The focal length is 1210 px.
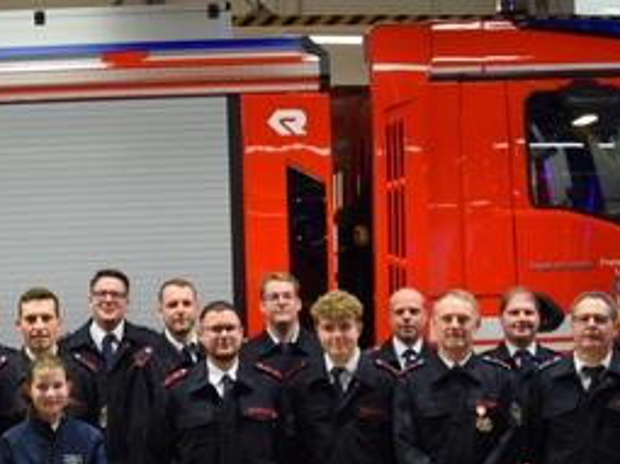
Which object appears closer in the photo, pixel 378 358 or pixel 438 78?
pixel 378 358

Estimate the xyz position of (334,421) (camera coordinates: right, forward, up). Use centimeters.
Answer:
(10, 526, -82)

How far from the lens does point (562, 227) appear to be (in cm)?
672

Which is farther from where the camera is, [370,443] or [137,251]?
[137,251]

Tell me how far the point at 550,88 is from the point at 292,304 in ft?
7.07

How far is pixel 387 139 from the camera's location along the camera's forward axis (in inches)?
267

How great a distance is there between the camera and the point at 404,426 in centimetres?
522

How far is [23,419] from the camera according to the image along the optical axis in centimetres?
537

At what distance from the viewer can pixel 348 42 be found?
15037 millimetres

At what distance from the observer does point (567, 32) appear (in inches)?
277

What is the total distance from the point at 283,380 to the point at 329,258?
3.77ft

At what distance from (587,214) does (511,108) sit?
696 millimetres

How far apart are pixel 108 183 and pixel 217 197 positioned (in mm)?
586

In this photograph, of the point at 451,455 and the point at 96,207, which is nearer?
the point at 451,455

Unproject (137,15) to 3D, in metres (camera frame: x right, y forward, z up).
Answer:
(-0.93, 6.60, 1.16)

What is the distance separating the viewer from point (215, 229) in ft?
21.1

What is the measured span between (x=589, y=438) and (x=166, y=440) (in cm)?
176

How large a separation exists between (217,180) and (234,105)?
0.41 metres

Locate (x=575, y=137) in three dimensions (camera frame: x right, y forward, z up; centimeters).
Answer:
(139, 686, 49)

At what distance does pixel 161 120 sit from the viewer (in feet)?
21.3

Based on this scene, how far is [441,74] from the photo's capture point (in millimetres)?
6798
